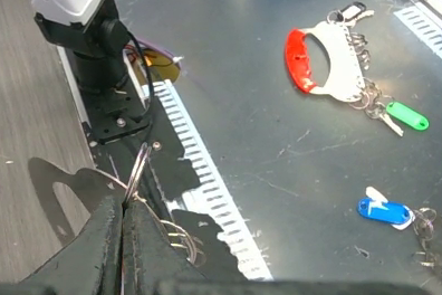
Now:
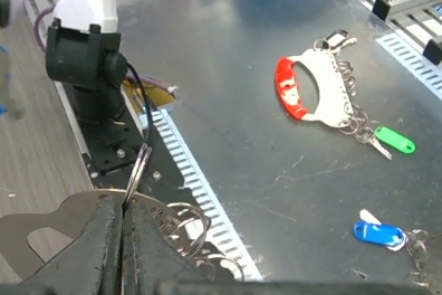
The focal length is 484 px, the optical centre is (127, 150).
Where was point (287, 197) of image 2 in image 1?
[290, 171]
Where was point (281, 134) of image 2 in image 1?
[288, 107]
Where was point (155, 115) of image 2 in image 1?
[158, 86]
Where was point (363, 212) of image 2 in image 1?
[369, 189]
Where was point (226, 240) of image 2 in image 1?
[224, 213]
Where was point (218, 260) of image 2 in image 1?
[214, 233]
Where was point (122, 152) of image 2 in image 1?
[122, 121]
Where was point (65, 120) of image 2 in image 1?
[66, 88]
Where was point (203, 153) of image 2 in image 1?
[206, 125]
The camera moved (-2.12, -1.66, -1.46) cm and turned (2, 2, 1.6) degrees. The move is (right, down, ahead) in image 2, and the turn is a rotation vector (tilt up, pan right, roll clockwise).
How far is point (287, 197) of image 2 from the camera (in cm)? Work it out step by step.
Match in image 1: (290, 171)
Lens distortion: small
Without the rotation = (290, 171) rotated by (-2, -2, -1.6) degrees = (272, 183)
Parallax in x = 272 - 287 = -15 px
Pixels from centre = 272 - 127 = 145 px
Depth = (focal length * move right - pixels from centre * move ahead) / parallax = (484 * (-2.12) - 145 * (-1.46)) / (-15) = (-1026.08 - (-211.7)) / (-15) = -814.38 / (-15) = 54.3 cm
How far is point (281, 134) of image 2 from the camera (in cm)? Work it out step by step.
Match in image 1: (288, 107)
Lens distortion: small
Without the rotation = (288, 107) rotated by (-2, -2, -1.6) degrees = (268, 120)
Parallax in y = 120 - 134 = -14 px
Pixels from centre = 120 - 150 = -30 px
Depth = (focal length * move down - pixels from centre * move ahead) / parallax = (484 * (-1.66) - (-30) * (-1.46)) / (-14) = (-803.44 - 43.8) / (-14) = -847.24 / (-14) = 60.5 cm
